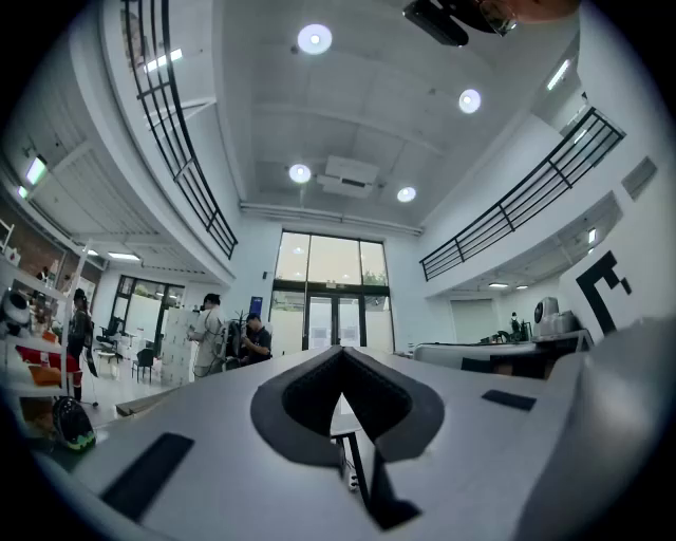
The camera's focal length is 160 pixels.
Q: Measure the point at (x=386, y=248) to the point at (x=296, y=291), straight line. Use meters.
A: 3.273 m
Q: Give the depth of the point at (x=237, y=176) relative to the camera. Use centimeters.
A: 336.9 cm
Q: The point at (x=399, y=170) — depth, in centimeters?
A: 412.5 cm
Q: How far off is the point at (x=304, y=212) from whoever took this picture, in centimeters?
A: 469.5 cm
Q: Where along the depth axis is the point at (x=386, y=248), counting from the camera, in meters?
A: 5.392 m
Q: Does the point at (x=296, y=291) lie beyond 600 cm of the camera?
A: No
